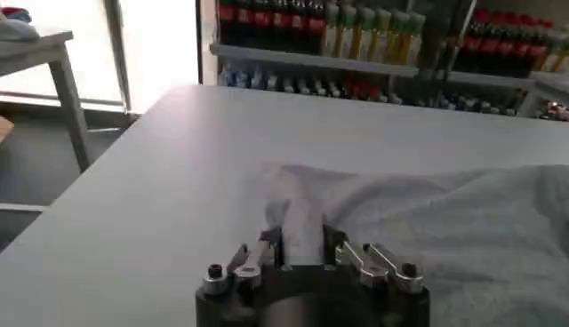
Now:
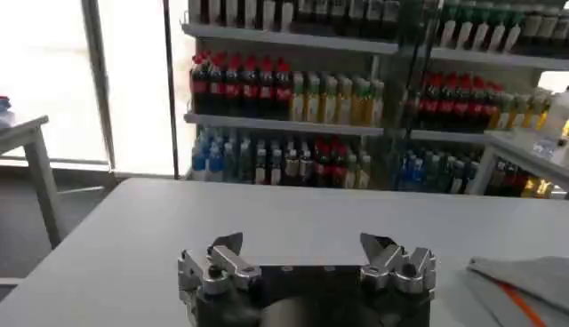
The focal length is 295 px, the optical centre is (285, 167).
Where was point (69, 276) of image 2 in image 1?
[148, 155]
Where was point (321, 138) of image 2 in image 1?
[350, 79]
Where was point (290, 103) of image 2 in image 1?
[322, 36]
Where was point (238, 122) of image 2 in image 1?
[267, 55]
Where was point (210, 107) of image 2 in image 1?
[237, 38]
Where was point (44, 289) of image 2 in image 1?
[126, 162]
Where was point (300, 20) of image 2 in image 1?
out of view
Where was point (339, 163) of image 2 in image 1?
hidden
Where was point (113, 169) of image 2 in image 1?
[128, 110]
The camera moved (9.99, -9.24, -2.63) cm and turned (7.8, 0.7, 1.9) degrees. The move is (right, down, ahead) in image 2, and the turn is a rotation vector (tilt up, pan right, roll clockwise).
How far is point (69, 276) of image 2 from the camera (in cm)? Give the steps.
Match in image 1: (148, 155)
Lens distortion: small
Without the rotation = (148, 155) rotated by (-7.8, -0.7, -1.9) degrees = (143, 200)
Parallax in y = 200 − 276 = -76 px
Pixels from centre = 200 − 167 = 33 px
Depth = (focal length × move down − pixels from centre × move ahead) ÷ parallax = (295 × (-9.24) − 33 × (-2.63)) ÷ (-76) = (-2725.8 − (-86.79)) ÷ (-76) = -2639.01 ÷ (-76) = 34.7 cm
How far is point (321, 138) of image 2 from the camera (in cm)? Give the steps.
Match in image 1: (350, 79)
Lens distortion: small
Without the rotation = (350, 79) rotated by (-7.8, -0.7, -1.9) degrees = (342, 119)
Parallax in x = 342 − 321 = 21 px
Pixels from centre = 342 − 285 = 57 px
Depth = (focal length × move right − pixels from centre × move ahead) ÷ parallax = (295 × 9.99 − 57 × (-2.63)) ÷ 21 = (2947.05 − (-149.91)) ÷ 21 = 3096.96 ÷ 21 = 147.5 cm
